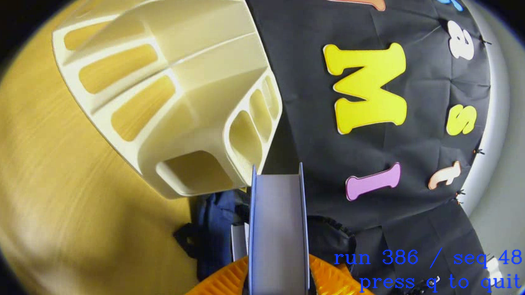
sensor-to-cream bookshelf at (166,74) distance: 30.6 cm
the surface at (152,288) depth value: 14.7 cm
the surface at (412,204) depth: 79.7 cm
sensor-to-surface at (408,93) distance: 51.7 cm
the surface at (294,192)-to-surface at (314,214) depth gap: 67.5 cm
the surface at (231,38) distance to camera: 27.8 cm
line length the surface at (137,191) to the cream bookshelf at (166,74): 23.7 cm
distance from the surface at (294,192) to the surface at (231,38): 29.8 cm
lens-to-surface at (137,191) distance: 20.8 cm
